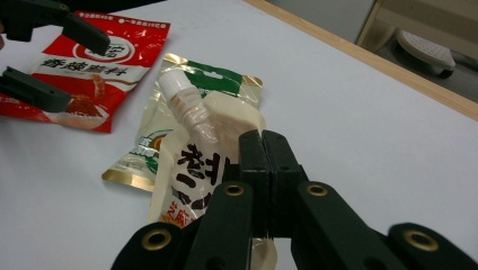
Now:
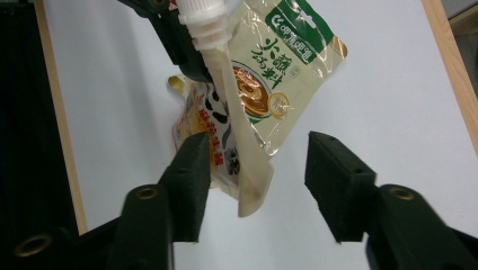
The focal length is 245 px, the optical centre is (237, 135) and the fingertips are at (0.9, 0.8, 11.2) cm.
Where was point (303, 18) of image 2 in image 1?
[208, 75]
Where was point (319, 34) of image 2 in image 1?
[230, 80]
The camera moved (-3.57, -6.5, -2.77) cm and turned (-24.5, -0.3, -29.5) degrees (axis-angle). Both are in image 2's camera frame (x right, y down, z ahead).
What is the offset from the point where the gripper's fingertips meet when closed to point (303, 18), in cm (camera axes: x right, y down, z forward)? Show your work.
Match in image 1: (208, 75)
Lens distortion: small
Without the rotation = (208, 75) rotated by (24.5, 0.3, 29.5) degrees = (275, -62)
Parallax in y = -62 - 18 = -80 px
Pixels from centre = -62 - 135 = -197 px
Depth = (focal length × move down - pixels from centre × move ahead) / parallax = (245 × (-6.5) - (-197) × (-2.77)) / (-80) = (-1592.5 - 545.69) / (-80) = -2138.19 / (-80) = 26.7 cm
Right of the camera = (x - centre x) × depth / focal length = (303 - 237) × 26.7 / 245 = 7.2 cm
Down from the camera = (y - centre y) × depth / focal length = (18 - 135) × 26.7 / 245 = -12.8 cm
Offset = (right, down, depth) - fingertips = (7.2, -12.8, 26.7) - (0.9, 0.8, 11.2) = (6.3, -13.6, 15.5) cm
Between the fingers? no
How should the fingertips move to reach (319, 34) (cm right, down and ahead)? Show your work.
Match in image 1: (230, 80)
Lens distortion: small
Without the rotation = (230, 80) rotated by (24.5, 0.3, 29.5) degrees = (295, -40)
Parallax in y = -40 - 34 = -74 px
Pixels from centre = -40 - 135 = -175 px
Depth = (focal length × move down - pixels from centre × move ahead) / parallax = (245 × (-6.5) - (-175) × (-2.77)) / (-74) = (-1592.5 - 484.75) / (-74) = -2077.25 / (-74) = 28.1 cm
Right of the camera = (x - centre x) × depth / focal length = (319 - 237) × 28.1 / 245 = 9.4 cm
Down from the camera = (y - centre y) × depth / focal length = (34 - 135) × 28.1 / 245 = -11.6 cm
Offset = (right, down, depth) - fingertips = (9.4, -11.6, 28.1) - (0.9, 0.8, 11.2) = (8.5, -12.4, 16.9) cm
Between the fingers? no
